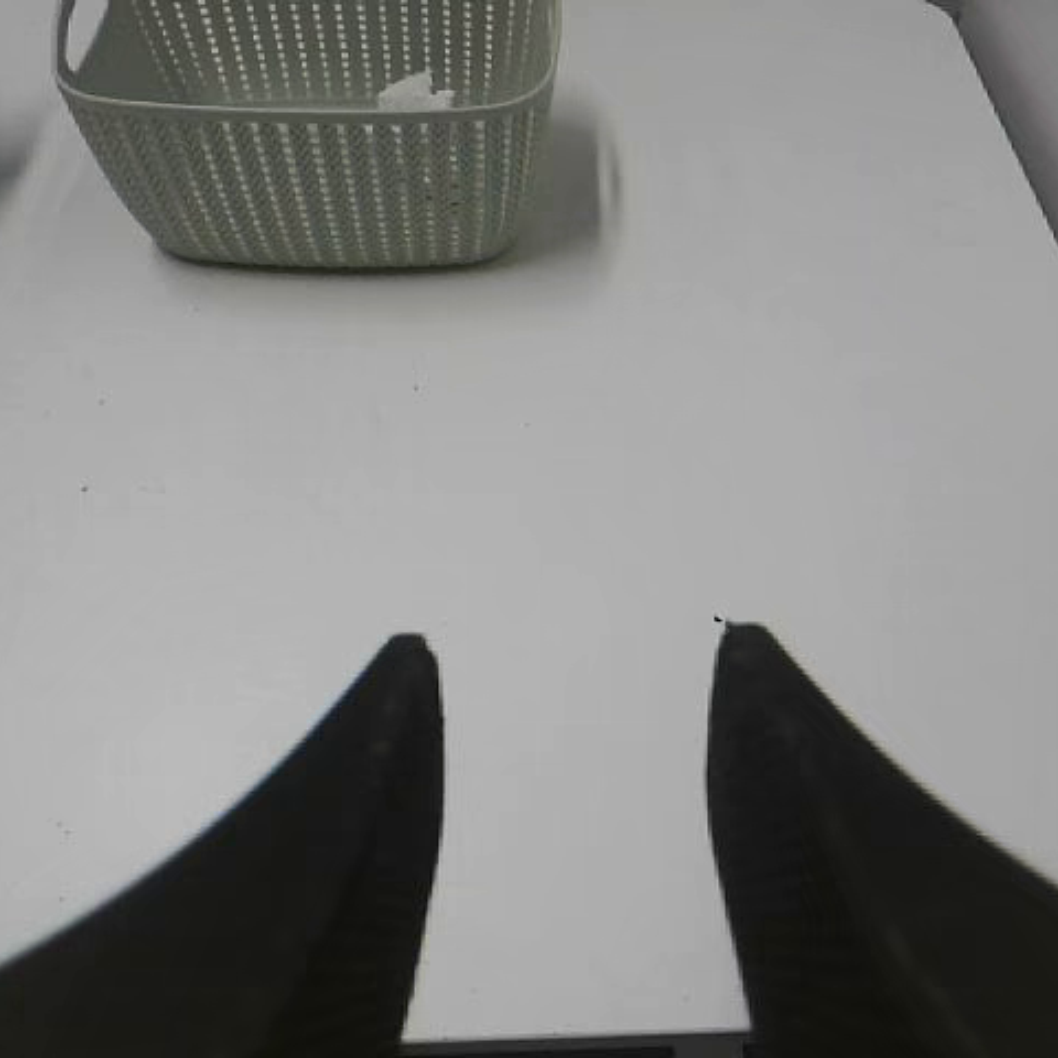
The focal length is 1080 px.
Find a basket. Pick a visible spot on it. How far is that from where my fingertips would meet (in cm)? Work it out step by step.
Where the fingertips would meet: at (582, 716), depth ≈ 12.1 cm
Basket: at (228, 115), depth ≈ 41.4 cm
Forward = object depth − fingertip depth = 41.4 − 12.1 = 29.3 cm
Right of the fingertips ≈ -13.8 cm
Down from the fingertips ≈ -16.7 cm
Total distance = √(forward² + right² + down²) = √(29.3² + (-13.8)² + (-16.7)²) = 36.4 cm
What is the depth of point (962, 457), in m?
0.434
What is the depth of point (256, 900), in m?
0.070
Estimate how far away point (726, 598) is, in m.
0.390
